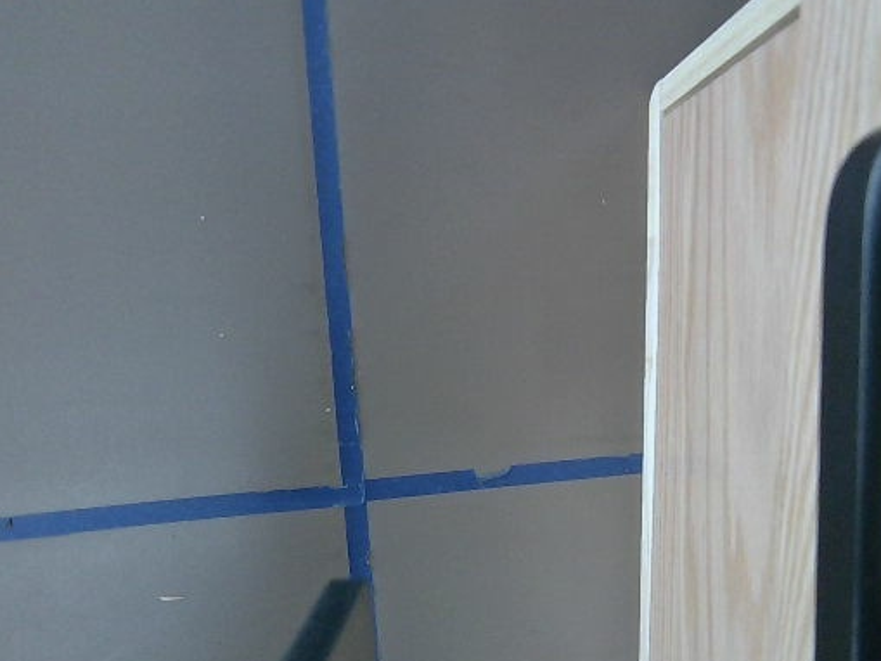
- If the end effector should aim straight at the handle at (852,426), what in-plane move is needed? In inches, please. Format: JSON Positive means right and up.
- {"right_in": 1.5, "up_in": 1.6}
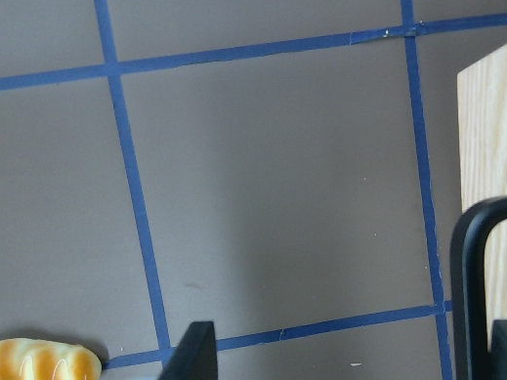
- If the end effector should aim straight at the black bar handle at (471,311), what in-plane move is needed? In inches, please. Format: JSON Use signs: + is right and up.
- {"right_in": 1.4, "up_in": 0.5}
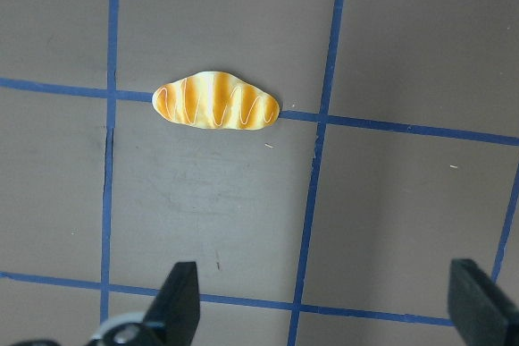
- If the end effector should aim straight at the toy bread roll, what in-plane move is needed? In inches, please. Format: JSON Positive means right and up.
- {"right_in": -3.9, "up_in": 1.9}
